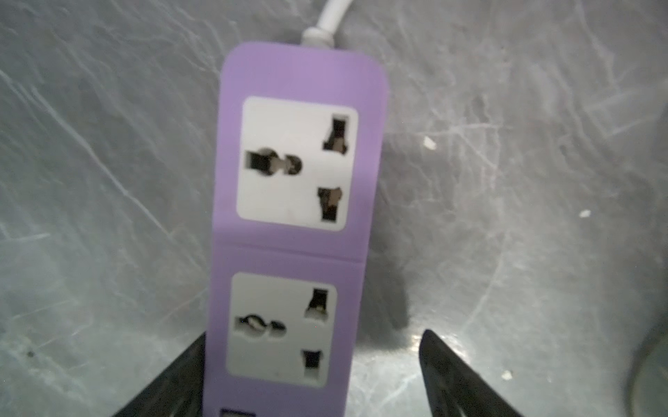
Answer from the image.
What translation, sideways and vertical only, points the jaws at the purple power strip at 256,245 (mm)? No need to be exact.

19 millimetres to the left, then 49 millimetres up.

What's the distance from my viewpoint to the purple power strip at 256,245 (mm)? No need to be exact.

68 millimetres.

